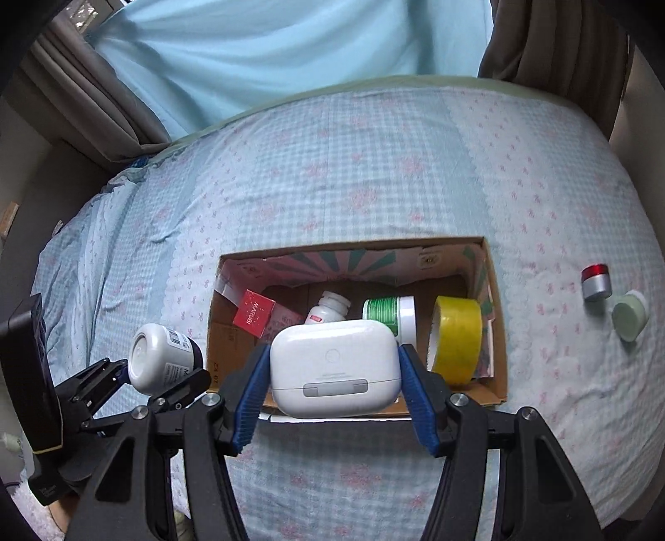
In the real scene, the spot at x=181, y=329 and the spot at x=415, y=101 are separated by 0.66 m, point to point.
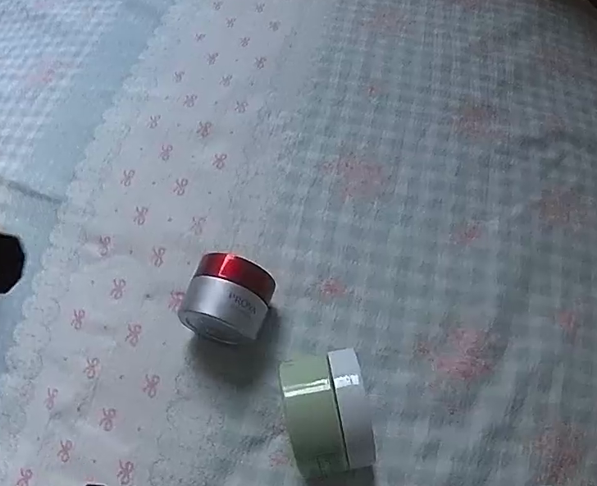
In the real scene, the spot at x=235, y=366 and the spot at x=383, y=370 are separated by 0.10 m, point to point.
